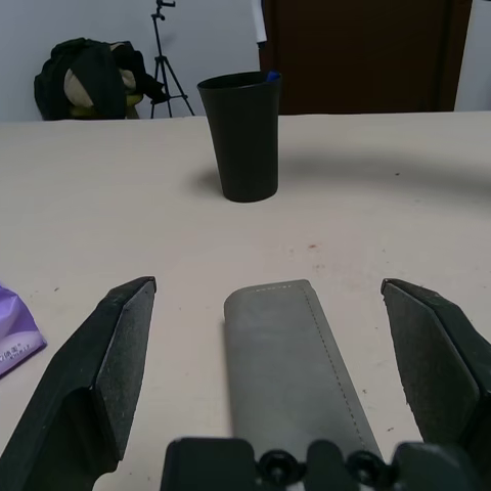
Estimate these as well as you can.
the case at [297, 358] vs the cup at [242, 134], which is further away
the cup

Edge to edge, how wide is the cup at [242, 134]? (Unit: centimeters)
~6.4 centimeters

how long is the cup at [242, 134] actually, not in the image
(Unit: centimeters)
~13.4 centimeters

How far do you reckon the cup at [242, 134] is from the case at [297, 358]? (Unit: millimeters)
~238 millimeters

